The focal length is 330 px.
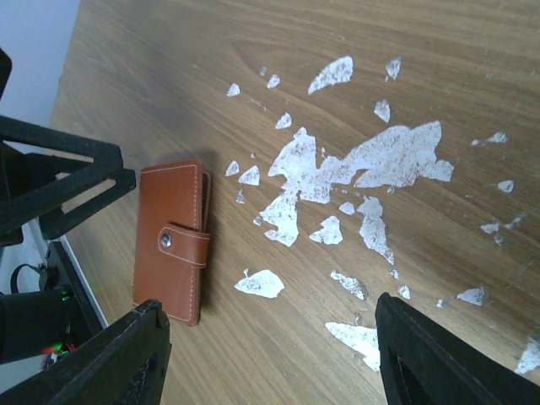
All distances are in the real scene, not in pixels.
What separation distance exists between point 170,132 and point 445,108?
0.198 metres

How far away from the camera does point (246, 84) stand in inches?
8.21

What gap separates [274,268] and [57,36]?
1.571ft

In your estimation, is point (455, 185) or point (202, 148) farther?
point (202, 148)

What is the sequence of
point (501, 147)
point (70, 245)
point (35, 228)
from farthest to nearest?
point (35, 228), point (70, 245), point (501, 147)

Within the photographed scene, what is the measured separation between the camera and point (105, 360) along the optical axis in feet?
0.209

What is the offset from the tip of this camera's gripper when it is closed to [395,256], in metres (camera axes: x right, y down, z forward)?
(0.053, -0.010, 0.046)

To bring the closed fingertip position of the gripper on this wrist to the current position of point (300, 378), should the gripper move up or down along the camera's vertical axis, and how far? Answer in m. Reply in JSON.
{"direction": "down", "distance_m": 0.056}

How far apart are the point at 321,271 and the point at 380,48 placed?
0.360 ft

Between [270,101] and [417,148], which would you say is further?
[270,101]

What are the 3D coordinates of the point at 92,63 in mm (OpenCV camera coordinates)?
(-205, -161, 375)

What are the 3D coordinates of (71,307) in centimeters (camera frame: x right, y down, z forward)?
(-20.2, 10.5, 33.0)

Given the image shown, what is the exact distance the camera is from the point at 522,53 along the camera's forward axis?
0.118 metres

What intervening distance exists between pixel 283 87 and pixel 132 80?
0.617ft

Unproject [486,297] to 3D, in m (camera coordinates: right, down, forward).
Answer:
(0.079, 0.034, 0.119)

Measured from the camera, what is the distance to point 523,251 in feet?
0.373

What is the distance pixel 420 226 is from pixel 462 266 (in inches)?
0.84

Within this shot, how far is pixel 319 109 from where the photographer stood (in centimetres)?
17.2

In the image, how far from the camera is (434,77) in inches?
5.38

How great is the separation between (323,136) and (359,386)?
119mm

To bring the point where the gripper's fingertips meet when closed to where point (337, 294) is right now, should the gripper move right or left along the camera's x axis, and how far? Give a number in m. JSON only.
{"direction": "right", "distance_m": 0.031}

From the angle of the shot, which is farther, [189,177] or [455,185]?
[189,177]

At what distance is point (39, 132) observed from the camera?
0.174 metres

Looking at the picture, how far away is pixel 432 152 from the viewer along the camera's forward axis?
0.443ft

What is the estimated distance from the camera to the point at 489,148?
0.401ft

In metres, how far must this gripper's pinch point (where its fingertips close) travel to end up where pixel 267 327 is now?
0.095

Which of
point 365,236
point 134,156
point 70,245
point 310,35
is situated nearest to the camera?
point 365,236
